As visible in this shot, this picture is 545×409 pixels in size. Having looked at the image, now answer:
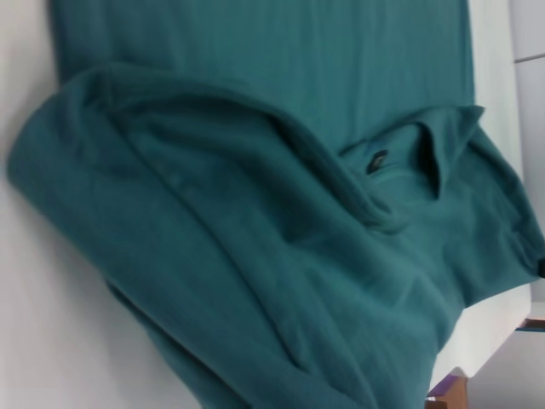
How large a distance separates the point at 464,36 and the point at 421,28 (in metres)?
0.12

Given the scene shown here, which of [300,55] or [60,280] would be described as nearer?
[60,280]

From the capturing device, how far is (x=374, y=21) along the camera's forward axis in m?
0.37

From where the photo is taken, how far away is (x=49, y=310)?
0.16m

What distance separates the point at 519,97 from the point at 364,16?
0.61 metres

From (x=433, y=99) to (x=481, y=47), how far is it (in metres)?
0.25

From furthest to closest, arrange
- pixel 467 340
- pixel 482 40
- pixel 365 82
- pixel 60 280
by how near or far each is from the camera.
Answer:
pixel 482 40 > pixel 467 340 > pixel 365 82 > pixel 60 280

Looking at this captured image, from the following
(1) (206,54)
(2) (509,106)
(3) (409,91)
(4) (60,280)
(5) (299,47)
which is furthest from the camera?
(2) (509,106)

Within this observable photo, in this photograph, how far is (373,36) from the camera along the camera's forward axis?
0.37 meters

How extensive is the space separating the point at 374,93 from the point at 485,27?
41.7 cm

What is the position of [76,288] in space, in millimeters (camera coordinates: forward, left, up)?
(165, 60, -25)

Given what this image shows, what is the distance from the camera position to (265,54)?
26.0 cm

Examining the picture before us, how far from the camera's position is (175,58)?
20.8 centimetres

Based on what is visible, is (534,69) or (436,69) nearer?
(436,69)

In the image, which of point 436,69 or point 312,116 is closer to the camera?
point 312,116

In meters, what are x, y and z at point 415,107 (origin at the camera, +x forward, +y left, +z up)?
(0.428, -0.122, 0.083)

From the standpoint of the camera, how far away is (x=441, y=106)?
46.3 centimetres

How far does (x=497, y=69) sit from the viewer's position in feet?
2.40

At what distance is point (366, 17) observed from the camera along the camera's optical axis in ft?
1.18

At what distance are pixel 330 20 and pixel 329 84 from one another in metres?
0.04

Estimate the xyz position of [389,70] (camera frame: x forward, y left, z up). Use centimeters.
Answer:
(38.9, -9.1, 10.3)

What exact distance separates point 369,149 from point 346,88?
0.143 feet

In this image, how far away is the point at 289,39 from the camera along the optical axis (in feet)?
0.91
